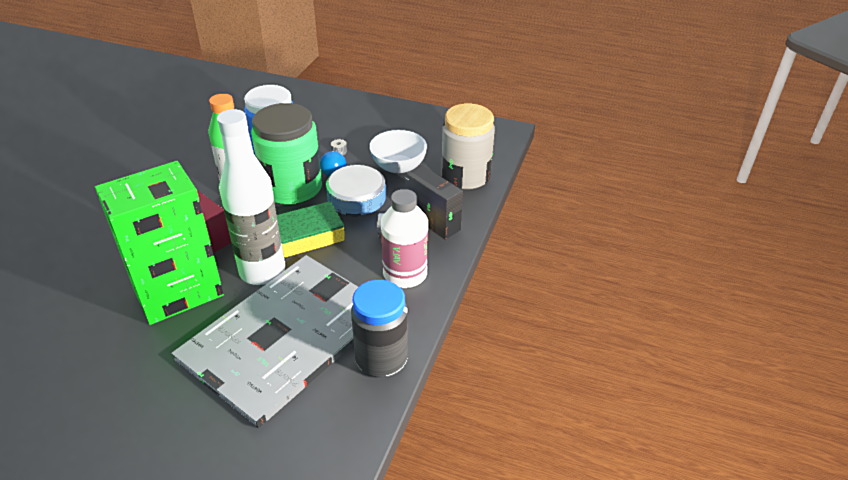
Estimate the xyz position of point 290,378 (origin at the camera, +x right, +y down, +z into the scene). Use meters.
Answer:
(-0.147, 0.153, 0.770)

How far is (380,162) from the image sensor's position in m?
1.05

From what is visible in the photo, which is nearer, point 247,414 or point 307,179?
point 247,414

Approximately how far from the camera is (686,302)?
1.73 meters

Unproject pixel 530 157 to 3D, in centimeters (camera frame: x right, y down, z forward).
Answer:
(33.6, -26.0, 219.7)

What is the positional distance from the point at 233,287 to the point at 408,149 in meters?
0.37

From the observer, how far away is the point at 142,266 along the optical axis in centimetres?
78.8

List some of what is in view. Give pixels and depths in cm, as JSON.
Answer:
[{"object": "bottle", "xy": [404, 240], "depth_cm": 84.1}, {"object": "jar", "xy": [379, 327], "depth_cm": 73.0}]

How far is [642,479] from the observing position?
1.37m

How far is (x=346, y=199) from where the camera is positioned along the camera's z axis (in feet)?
3.21

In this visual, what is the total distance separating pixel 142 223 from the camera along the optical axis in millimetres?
756

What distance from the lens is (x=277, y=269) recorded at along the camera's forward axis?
35.27 inches

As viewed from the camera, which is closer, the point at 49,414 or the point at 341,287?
the point at 49,414

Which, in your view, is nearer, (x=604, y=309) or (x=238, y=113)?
(x=238, y=113)

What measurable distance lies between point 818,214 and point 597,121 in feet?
2.40

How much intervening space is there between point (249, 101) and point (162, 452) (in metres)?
0.53

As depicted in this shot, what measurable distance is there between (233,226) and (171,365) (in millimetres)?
175

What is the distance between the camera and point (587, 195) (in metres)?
2.05
